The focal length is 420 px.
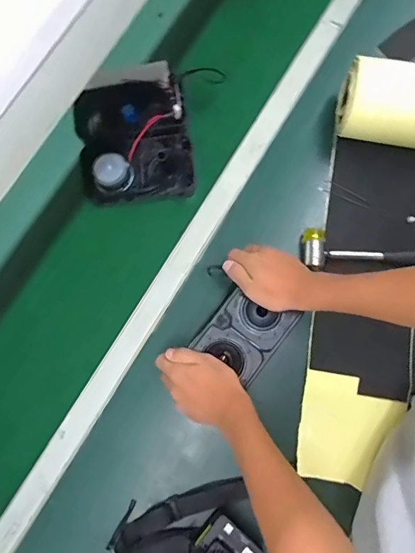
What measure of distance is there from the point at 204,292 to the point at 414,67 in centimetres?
46.1

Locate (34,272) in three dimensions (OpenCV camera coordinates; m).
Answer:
(-0.375, -0.009, 0.931)

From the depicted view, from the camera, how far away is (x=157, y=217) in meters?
1.068

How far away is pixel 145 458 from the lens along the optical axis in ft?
2.070

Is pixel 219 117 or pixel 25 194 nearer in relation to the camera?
pixel 25 194

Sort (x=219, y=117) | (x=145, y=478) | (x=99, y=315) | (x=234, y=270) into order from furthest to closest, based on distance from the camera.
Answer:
(x=99, y=315)
(x=219, y=117)
(x=145, y=478)
(x=234, y=270)

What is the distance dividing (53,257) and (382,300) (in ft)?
2.406

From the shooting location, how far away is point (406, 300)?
43.1 cm

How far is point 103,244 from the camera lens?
101.6 cm

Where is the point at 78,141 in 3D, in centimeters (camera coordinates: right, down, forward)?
(-20.8, -21.9, 68.2)

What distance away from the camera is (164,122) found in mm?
666

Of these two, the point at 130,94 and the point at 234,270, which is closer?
the point at 234,270

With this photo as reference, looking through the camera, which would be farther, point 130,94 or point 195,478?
point 130,94

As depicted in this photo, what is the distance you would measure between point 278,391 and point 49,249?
1.951 ft

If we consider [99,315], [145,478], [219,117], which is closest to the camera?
[145,478]

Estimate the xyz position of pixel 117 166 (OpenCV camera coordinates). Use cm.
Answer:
(-14.0, -17.1, 65.6)

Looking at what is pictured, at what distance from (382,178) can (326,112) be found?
162 mm

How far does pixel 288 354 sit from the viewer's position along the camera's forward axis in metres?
0.655

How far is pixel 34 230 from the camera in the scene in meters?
0.937

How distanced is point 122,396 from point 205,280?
216 mm

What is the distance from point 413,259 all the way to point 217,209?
315 millimetres

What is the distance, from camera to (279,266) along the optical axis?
1.797 feet

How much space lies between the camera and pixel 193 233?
2.346 feet
